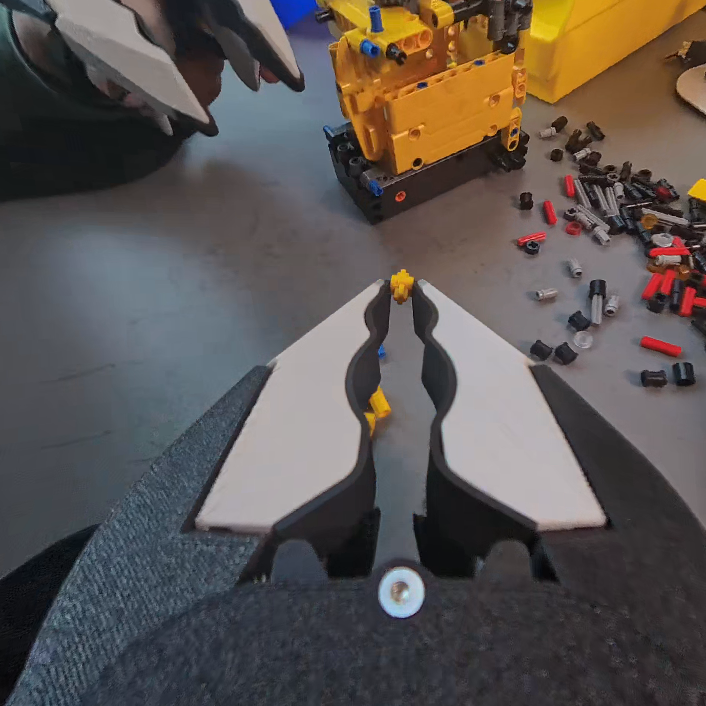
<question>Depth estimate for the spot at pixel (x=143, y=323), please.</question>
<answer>243mm.</answer>
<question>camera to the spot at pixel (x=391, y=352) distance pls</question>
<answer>201mm.</answer>
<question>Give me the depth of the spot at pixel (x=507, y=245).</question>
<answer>217mm.</answer>
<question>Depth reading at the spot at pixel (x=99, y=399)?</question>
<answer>223mm.</answer>
